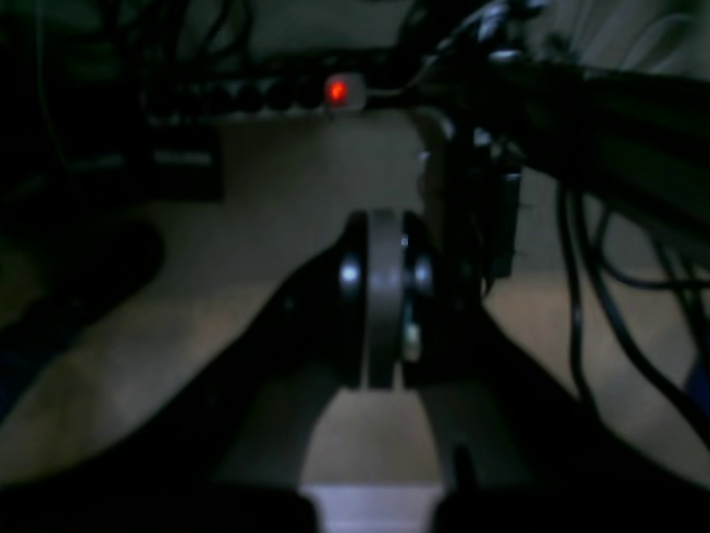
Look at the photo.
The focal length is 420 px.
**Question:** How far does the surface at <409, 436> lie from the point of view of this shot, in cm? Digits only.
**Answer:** 69.2

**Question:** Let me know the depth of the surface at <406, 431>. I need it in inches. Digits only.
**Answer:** 27.1

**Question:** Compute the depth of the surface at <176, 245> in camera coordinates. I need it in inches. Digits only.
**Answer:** 24.4

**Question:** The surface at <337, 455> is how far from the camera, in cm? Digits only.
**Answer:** 71.2

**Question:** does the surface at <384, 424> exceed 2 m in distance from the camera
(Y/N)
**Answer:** N

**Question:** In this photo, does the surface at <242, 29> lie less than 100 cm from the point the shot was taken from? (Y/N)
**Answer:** Y

